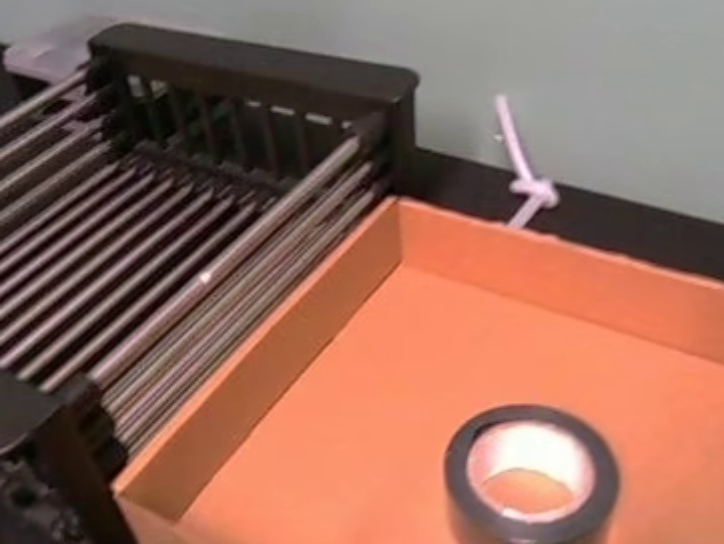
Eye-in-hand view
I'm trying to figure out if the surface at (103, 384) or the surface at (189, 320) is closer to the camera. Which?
the surface at (103, 384)
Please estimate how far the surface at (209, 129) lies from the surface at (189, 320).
approximately 7.4 inches
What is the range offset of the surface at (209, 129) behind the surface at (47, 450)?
approximately 8.7 inches
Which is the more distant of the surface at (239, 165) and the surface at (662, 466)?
the surface at (239, 165)
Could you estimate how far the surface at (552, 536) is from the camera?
approximately 10.0 inches
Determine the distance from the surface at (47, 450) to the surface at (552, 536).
approximately 6.4 inches
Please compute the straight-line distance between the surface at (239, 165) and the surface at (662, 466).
approximately 11.0 inches
